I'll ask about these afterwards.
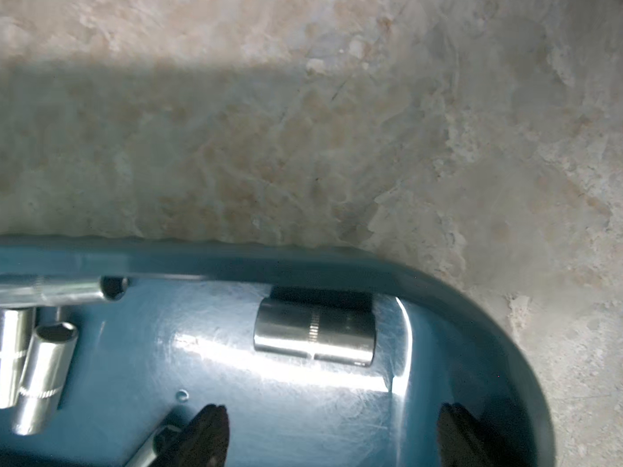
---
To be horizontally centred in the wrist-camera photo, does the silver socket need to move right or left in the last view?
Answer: right
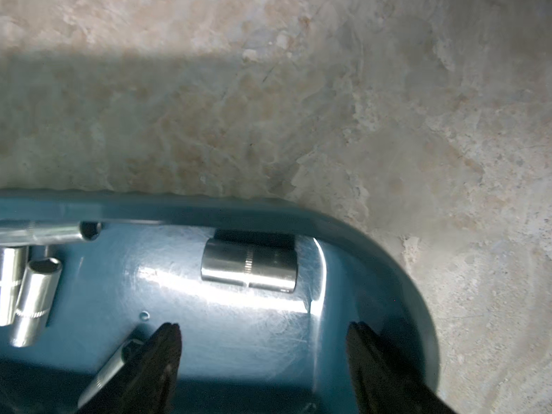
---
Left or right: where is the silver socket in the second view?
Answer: left
